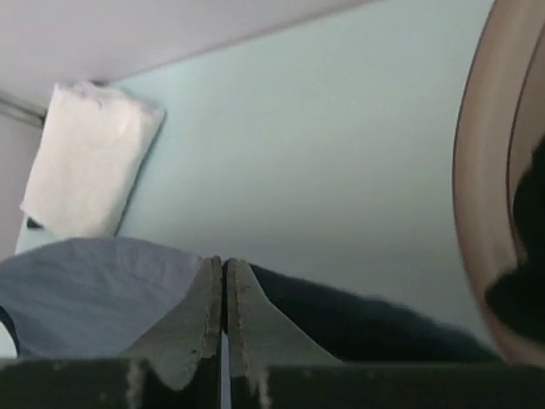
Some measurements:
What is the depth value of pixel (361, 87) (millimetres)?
476 mm.
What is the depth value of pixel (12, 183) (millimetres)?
837 mm.
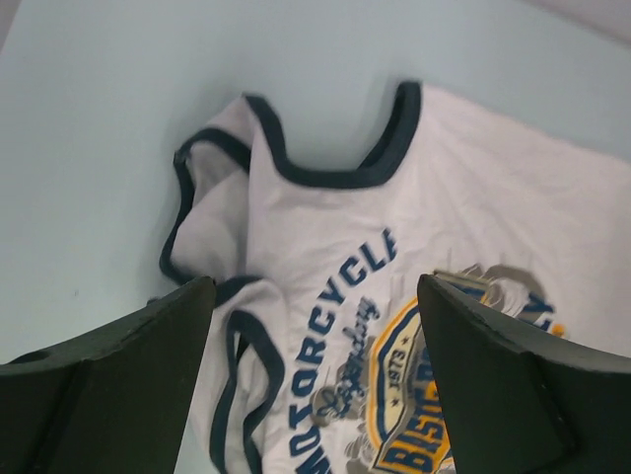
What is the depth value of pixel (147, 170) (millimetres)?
296 mm.
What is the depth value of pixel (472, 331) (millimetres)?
99 mm.
